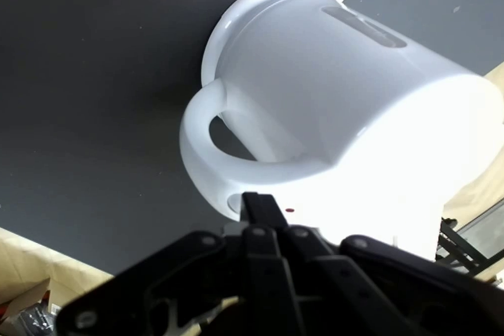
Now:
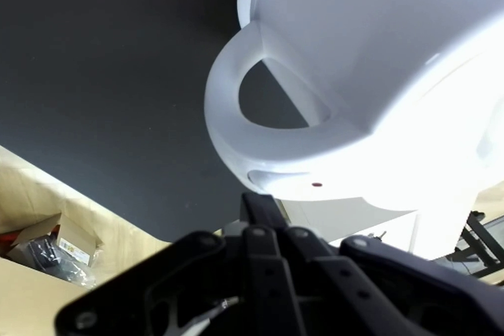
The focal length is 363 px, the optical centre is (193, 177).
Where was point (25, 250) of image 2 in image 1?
[16, 322]
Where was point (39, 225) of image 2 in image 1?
[28, 293]
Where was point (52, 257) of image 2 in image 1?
[45, 325]
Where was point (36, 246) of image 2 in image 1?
[27, 316]
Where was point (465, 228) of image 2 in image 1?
[441, 235]
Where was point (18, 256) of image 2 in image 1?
[8, 330]
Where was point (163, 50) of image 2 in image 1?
[140, 127]
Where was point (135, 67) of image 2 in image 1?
[118, 143]
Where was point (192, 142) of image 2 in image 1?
[174, 199]
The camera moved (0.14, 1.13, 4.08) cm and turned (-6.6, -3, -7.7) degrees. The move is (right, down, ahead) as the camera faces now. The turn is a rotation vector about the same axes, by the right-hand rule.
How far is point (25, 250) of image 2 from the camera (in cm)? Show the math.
In image 1: (16, 322)
Lens distortion: small
Corrected for the turn = (16, 322) rotated by (6.6, 3, 7.7) degrees = (30, 251)
Shift in x = 30 - 25 = 5 px, too small to triangulate
Depth ~ 145.9 cm
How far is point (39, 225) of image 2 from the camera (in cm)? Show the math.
In image 1: (28, 293)
Lens distortion: small
Corrected for the turn = (28, 293) rotated by (6.6, 3, 7.7) degrees = (44, 226)
Shift in x = 44 - 39 = 5 px, too small to triangulate
Depth ~ 152.9 cm
